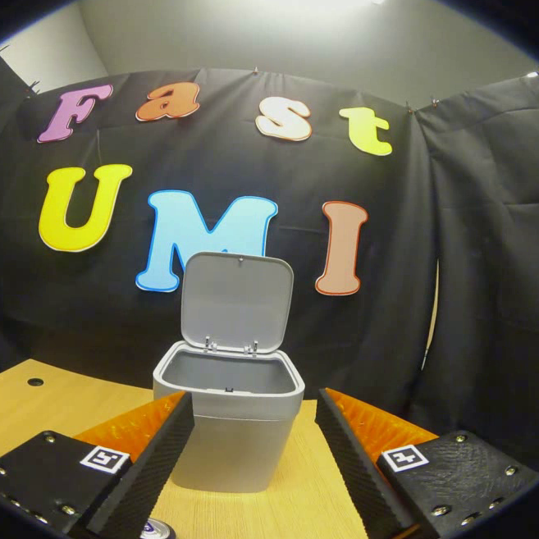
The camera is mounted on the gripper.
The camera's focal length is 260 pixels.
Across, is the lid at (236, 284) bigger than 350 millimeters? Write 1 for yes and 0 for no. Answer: 0
